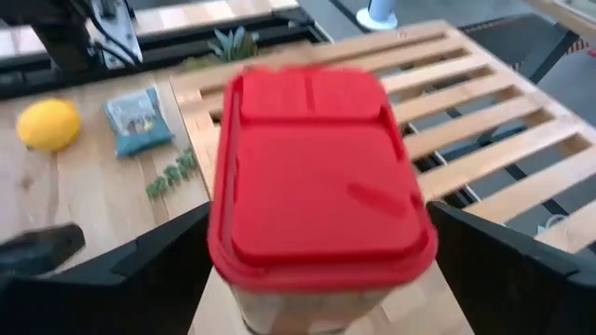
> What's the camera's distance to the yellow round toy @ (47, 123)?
Roughly 336 millimeters
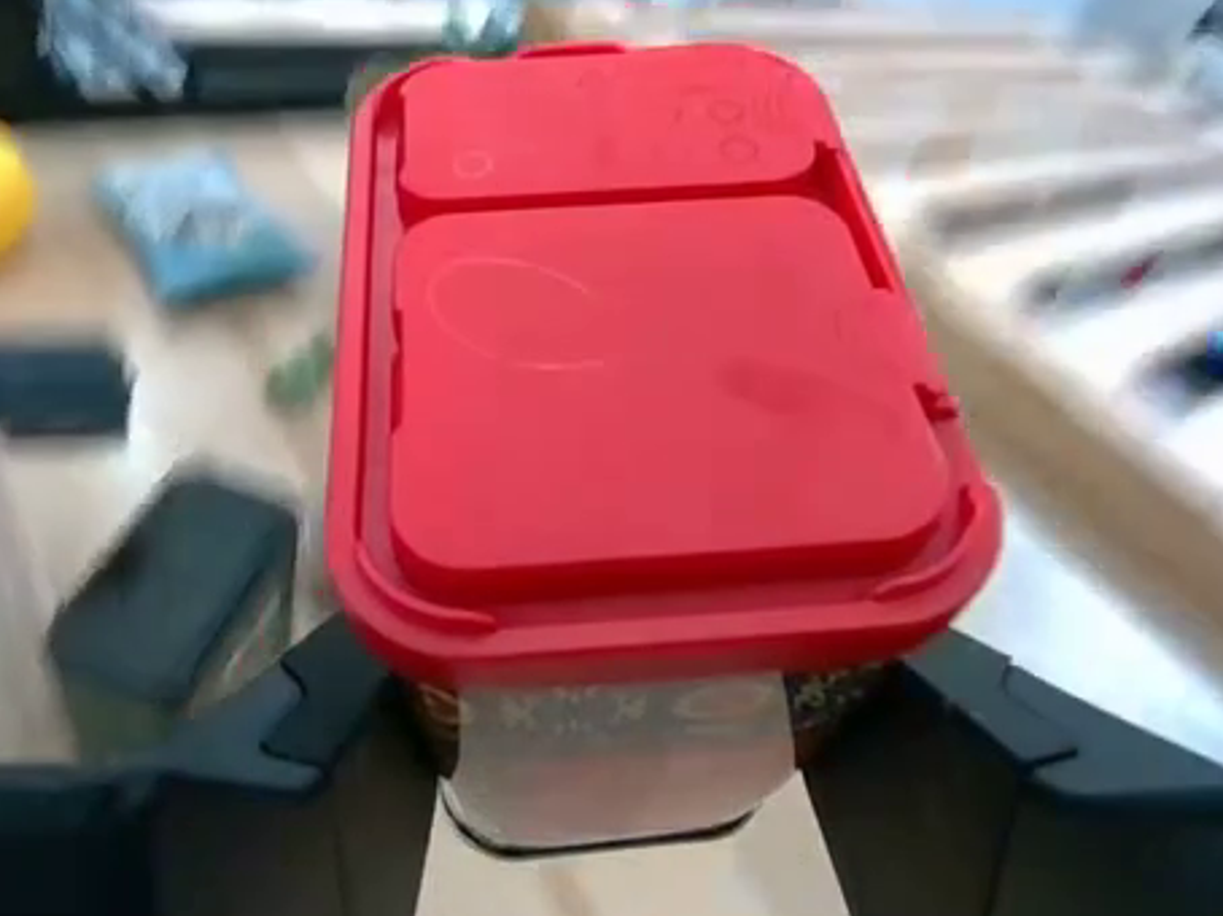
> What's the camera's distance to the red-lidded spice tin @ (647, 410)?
Roughly 61 millimeters
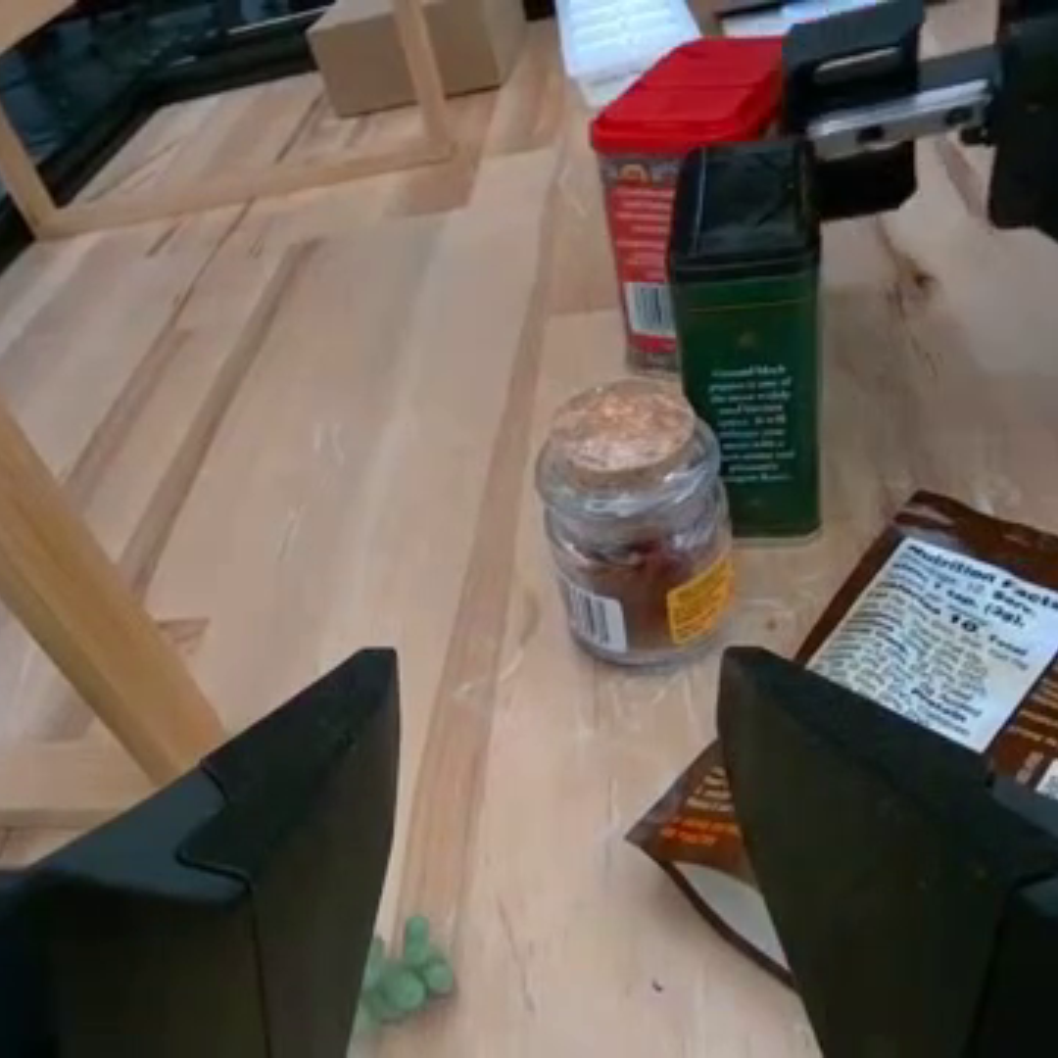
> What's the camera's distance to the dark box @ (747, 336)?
Roughly 204 millimeters
